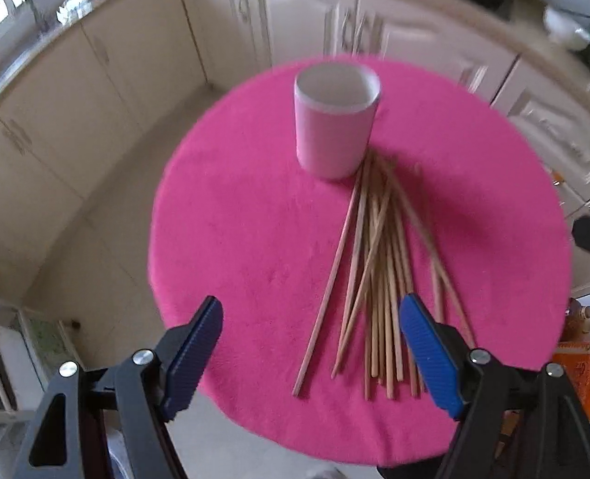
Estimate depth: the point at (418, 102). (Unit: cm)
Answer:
37.9 centimeters
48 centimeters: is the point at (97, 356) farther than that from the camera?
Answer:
yep
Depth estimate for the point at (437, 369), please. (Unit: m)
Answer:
0.083 meters
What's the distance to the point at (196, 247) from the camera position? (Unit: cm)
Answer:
31.1 centimeters
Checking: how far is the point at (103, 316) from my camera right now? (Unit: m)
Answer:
0.949 meters
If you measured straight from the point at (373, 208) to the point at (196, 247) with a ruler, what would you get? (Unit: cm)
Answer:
20.7 centimeters
